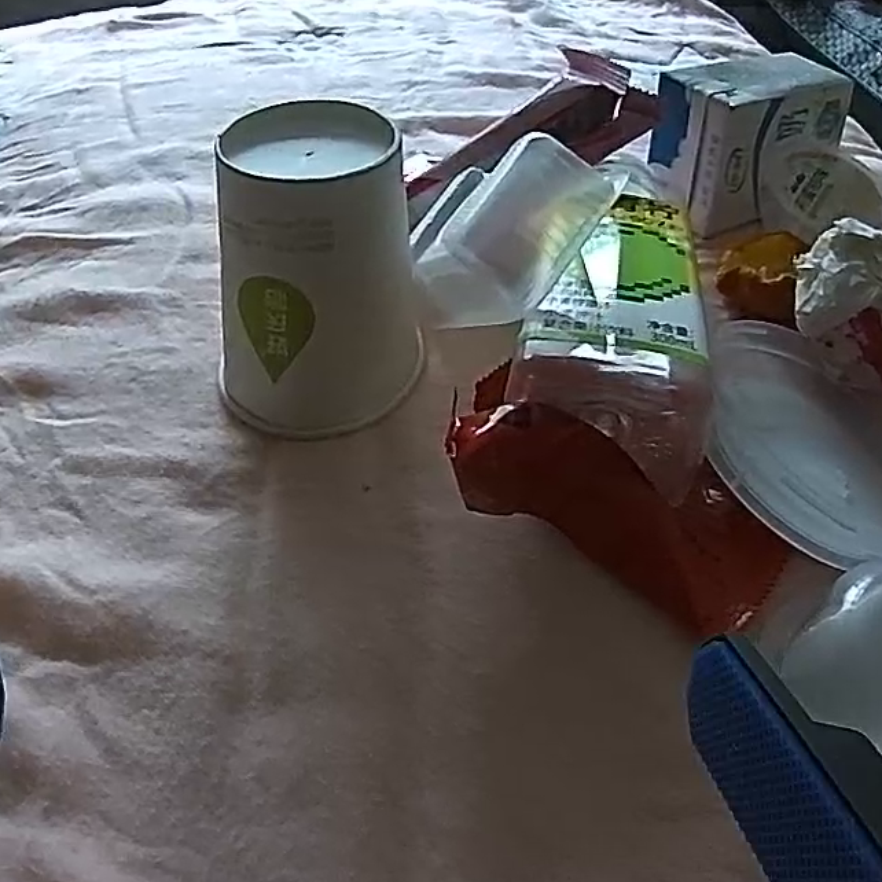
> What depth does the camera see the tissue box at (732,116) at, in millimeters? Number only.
299
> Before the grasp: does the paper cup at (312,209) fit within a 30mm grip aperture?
No.
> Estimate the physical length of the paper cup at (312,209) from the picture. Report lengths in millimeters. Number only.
101
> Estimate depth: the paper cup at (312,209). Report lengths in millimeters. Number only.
219
